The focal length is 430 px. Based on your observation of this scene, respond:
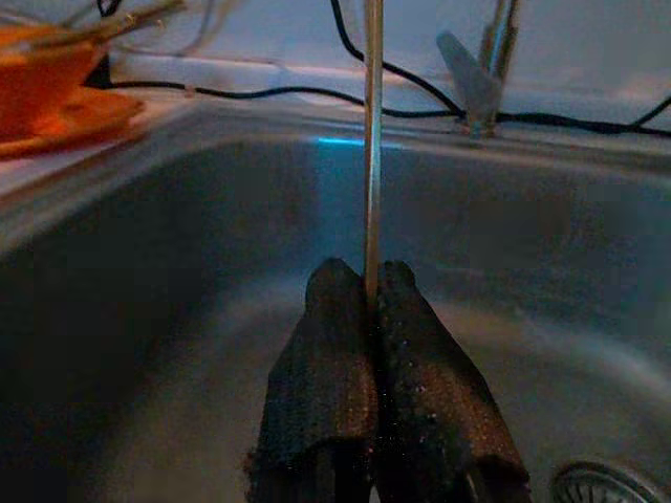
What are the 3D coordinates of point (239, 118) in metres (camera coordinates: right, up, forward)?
(-0.085, 0.117, 0.384)

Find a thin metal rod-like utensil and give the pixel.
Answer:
(371, 125)

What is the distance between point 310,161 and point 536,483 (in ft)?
0.998

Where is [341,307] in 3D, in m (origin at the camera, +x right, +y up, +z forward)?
(0.002, -0.011, 0.075)

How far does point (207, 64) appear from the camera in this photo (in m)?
0.447

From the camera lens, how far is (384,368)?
69mm

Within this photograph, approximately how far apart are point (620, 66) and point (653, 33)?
31mm

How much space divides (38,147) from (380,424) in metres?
0.314

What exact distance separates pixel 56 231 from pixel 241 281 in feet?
0.608

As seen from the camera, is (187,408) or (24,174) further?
(187,408)

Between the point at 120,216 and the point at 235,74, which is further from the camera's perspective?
the point at 235,74

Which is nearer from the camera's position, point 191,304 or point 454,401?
point 454,401

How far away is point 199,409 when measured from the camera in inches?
12.50

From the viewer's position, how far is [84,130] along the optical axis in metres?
0.302

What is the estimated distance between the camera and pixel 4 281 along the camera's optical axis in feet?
0.636

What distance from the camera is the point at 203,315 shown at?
363 mm

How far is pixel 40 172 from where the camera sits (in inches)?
10.28

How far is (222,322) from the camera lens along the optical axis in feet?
1.232
